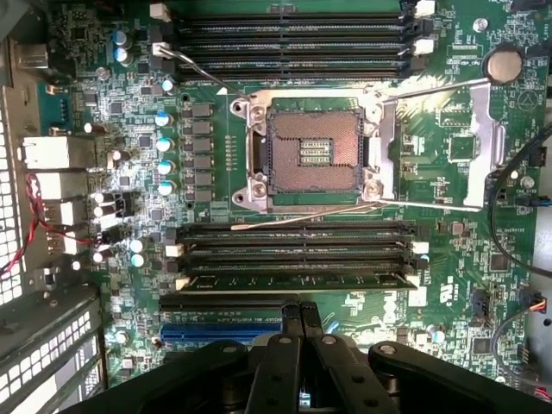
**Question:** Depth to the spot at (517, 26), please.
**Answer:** Depth: 198 mm.

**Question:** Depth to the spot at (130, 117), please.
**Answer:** Depth: 209 mm.

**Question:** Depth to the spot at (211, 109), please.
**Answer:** Depth: 207 mm.

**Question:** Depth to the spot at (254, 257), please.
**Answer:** Depth: 215 mm.

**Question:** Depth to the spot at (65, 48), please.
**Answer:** Depth: 199 mm.

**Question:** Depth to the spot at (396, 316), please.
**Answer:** Depth: 223 mm.

